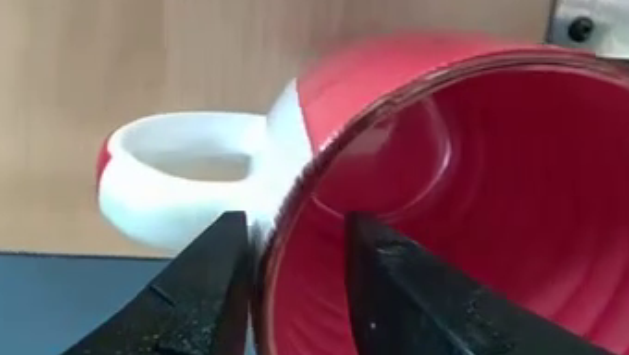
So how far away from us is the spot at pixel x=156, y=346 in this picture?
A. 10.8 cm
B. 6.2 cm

B

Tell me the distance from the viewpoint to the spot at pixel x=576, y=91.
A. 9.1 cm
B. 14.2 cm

B

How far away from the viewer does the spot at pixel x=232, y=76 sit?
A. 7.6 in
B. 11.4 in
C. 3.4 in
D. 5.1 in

A

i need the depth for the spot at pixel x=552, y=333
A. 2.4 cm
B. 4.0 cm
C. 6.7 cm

C

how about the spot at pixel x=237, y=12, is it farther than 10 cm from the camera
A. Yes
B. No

A

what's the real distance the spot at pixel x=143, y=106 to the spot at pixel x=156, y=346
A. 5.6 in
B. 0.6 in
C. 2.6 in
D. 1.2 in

A

